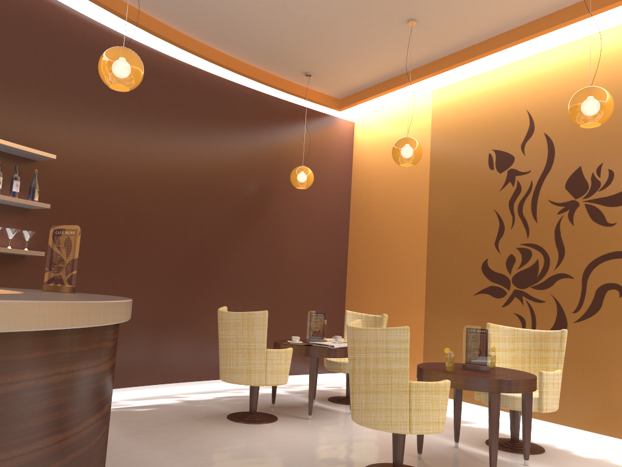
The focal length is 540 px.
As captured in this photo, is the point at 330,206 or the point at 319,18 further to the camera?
the point at 330,206

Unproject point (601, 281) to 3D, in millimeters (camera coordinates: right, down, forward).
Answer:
(2664, 438, 4948)

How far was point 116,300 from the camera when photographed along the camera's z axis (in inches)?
95.3

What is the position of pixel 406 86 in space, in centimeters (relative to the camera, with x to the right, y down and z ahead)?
(120, -185, 680)

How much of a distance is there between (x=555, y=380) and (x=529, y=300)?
125 cm

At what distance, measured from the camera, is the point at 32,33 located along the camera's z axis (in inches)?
192

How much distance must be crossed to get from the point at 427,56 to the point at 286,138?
2147 millimetres

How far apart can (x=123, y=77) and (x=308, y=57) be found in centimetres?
330

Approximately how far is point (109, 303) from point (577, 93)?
3426 mm

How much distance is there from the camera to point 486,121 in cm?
618

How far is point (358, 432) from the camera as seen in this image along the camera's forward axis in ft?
15.6

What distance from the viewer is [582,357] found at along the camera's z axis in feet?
16.4

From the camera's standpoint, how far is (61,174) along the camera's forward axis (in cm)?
512

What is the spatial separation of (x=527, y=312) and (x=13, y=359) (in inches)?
194

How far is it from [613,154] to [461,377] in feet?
9.04

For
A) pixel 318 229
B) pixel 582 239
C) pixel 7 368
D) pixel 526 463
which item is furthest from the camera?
pixel 318 229

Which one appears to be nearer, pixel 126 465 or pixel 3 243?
pixel 126 465

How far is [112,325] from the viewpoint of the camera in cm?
245

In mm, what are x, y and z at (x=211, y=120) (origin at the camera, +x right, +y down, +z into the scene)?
(-1218, -1381, 6567)

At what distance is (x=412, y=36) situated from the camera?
581 centimetres

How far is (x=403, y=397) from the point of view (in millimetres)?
3367

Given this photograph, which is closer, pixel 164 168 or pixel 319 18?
pixel 319 18

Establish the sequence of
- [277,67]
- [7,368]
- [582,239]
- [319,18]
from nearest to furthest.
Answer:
[7,368]
[582,239]
[319,18]
[277,67]
